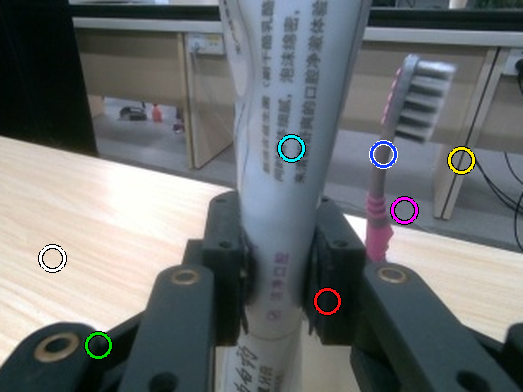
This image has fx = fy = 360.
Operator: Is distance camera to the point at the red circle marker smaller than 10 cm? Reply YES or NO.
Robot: YES
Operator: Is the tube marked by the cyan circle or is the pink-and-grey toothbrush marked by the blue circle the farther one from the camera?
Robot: the pink-and-grey toothbrush
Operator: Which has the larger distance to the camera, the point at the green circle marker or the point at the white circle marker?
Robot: the point at the white circle marker
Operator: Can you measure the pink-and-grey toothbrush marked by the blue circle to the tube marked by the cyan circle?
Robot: 8.9 cm
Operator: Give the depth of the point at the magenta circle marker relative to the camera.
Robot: 158.6 cm
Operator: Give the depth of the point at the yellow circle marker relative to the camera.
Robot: 138.2 cm
